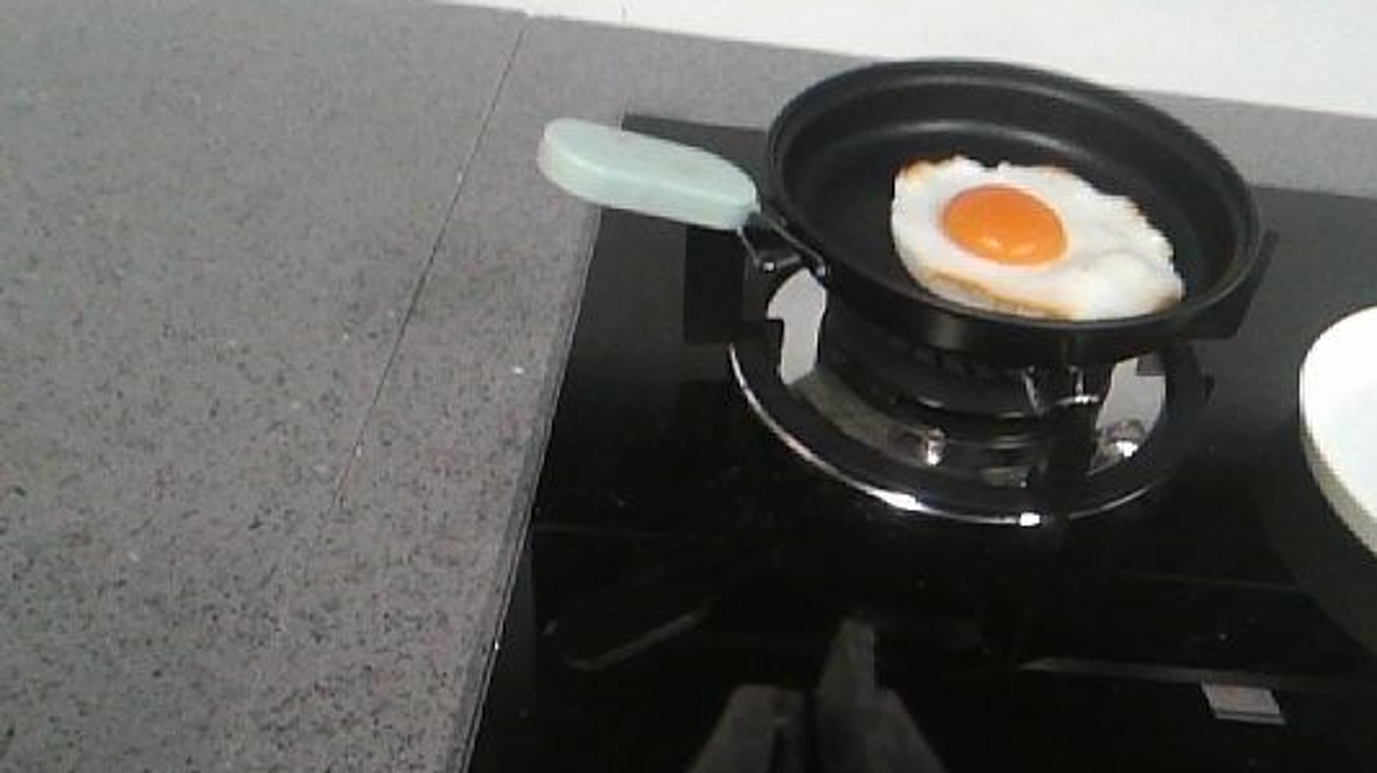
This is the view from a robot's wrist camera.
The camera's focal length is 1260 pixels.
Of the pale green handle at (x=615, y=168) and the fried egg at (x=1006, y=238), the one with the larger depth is the fried egg.
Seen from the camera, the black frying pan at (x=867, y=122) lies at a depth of 46.5 centimetres.
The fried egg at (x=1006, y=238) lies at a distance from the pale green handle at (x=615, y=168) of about 13.6 centimetres.
